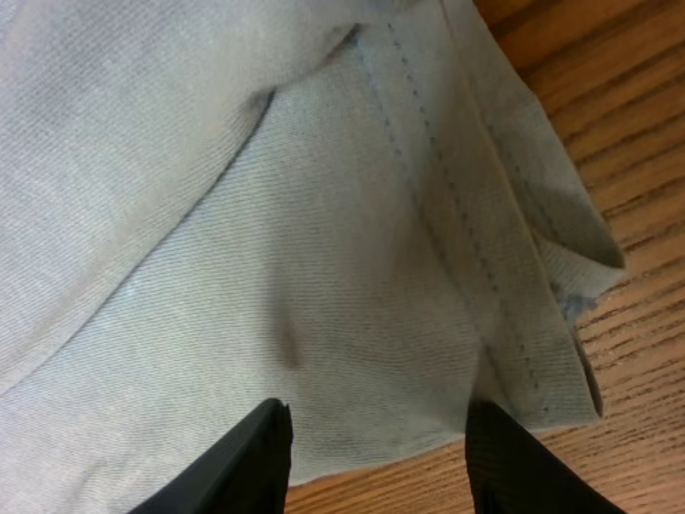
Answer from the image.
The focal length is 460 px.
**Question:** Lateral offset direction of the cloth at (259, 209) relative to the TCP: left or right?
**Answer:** Left.

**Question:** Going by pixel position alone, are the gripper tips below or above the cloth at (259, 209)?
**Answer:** Below.

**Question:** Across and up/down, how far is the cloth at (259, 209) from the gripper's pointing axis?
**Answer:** 24 millimeters left / 40 millimeters up.

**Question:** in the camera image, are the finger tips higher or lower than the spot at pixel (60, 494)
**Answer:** Higher.

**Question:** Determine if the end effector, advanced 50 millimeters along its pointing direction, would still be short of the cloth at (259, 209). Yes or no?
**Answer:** No.

